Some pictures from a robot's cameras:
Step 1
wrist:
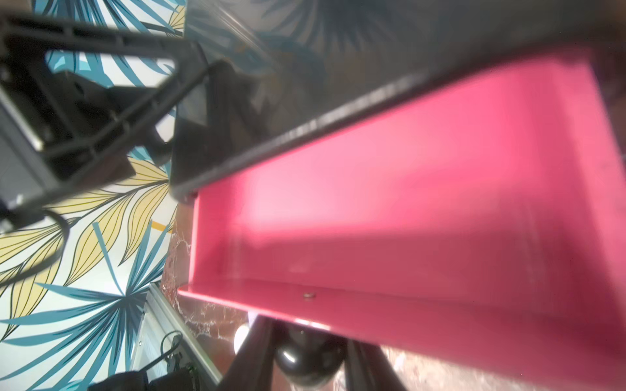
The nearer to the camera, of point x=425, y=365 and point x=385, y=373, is point x=385, y=373.
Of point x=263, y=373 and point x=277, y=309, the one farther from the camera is point x=277, y=309.
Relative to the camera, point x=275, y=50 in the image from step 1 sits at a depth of eight centimetres.
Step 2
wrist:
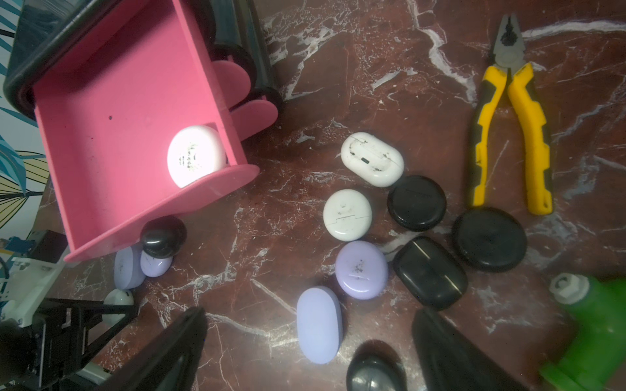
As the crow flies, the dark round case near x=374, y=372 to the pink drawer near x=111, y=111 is thirty-two centimetres.
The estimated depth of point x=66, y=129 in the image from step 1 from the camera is nine centimetres.
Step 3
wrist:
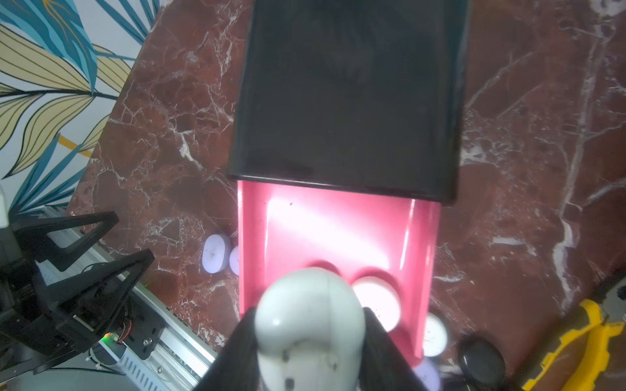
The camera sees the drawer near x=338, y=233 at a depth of twenty-two centimetres.
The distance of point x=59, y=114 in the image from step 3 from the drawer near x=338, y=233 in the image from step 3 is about sixty-three centimetres.
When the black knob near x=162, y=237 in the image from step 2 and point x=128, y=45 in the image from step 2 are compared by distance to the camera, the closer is the black knob near x=162, y=237 in the image from step 2.
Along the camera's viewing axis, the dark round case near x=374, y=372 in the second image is eighteen centimetres out.
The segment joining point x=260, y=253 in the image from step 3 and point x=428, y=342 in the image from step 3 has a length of twenty-four centimetres.
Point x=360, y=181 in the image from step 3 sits sixteen centimetres from the camera.
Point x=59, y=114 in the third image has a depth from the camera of forty-six centimetres.
